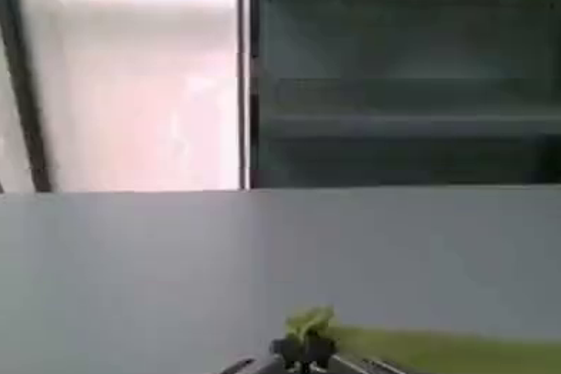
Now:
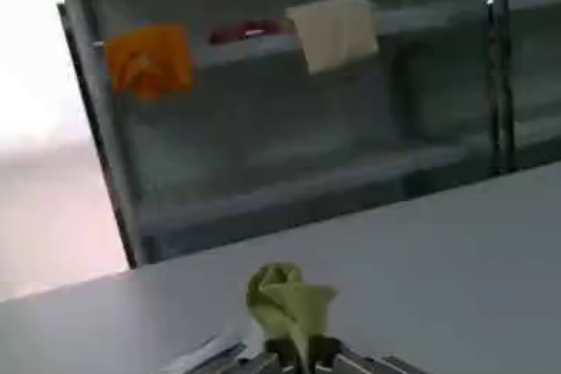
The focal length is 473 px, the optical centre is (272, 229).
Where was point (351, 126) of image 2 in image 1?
[507, 61]
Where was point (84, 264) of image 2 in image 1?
[167, 146]
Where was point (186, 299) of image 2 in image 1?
[453, 262]
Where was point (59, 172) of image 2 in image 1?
[163, 36]
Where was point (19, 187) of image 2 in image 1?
[116, 44]
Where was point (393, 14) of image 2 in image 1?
out of view
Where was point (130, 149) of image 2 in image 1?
[255, 28]
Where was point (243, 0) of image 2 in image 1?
out of view
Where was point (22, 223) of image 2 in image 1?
[112, 85]
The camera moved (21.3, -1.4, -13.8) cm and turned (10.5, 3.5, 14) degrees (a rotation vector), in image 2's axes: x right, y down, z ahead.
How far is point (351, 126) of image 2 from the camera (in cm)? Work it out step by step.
Same point in image 1: (507, 61)
Lens distortion: small
With the camera's turn undone = (507, 61) rotated by (-10.5, -3.5, -14) degrees = (427, 112)
Shift in x = 427 - 351 = 76 px
Pixels from centre = 427 - 272 = 155 px
Depth = (focal length * move right - pixels from centre * move ahead) / shift = (473 * 21.3 - 155 * (-13.8)) / 76 = (10074.9 - (-2139)) / 76 = 12213.9 / 76 = 160.7 cm
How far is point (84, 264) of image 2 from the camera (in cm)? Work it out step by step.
Same point in image 1: (167, 146)
Lens distortion: small
With the camera's turn undone = (167, 146) rotated by (-10.5, -3.5, -14) degrees = (131, 264)
Shift in x = 131 - 84 = 47 px
Pixels from centre = 131 - 272 = -141 px
Depth = (focal length * move right - pixels from centre * move ahead) / shift = (473 * 21.3 - (-141) * (-13.8)) / 47 = (10074.9 - 1945.8) / 47 = 8129.1 / 47 = 173.0 cm
